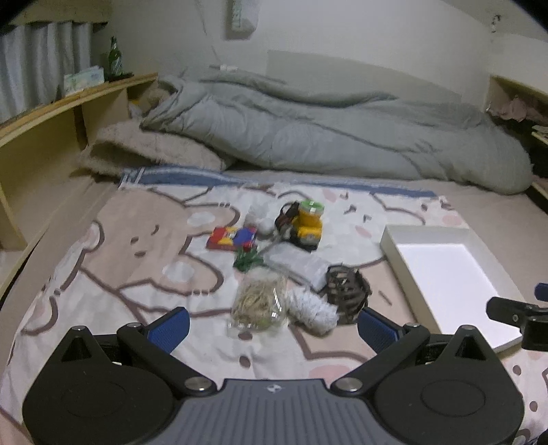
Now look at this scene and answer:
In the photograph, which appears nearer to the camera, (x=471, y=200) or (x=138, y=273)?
(x=138, y=273)

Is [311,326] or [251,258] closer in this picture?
[311,326]

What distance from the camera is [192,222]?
1.821ft

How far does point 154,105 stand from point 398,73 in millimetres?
1204

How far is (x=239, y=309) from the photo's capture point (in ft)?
1.216

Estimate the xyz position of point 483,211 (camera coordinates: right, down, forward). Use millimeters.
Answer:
(779, -145, 704)

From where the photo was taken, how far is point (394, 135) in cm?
79.6

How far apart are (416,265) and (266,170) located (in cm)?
54.6

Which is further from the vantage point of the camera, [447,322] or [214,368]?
[447,322]

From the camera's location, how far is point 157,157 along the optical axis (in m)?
0.637

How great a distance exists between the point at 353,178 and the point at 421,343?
0.791 metres

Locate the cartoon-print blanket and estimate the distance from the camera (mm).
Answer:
(137, 246), 467 mm

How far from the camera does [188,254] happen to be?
47.5 centimetres

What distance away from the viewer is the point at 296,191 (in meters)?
0.627

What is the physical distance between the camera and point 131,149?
612 millimetres

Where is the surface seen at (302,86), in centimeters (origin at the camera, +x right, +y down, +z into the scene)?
(14.3, -82.2, 109.0)

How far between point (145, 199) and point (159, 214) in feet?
0.244

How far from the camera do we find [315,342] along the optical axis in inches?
13.55
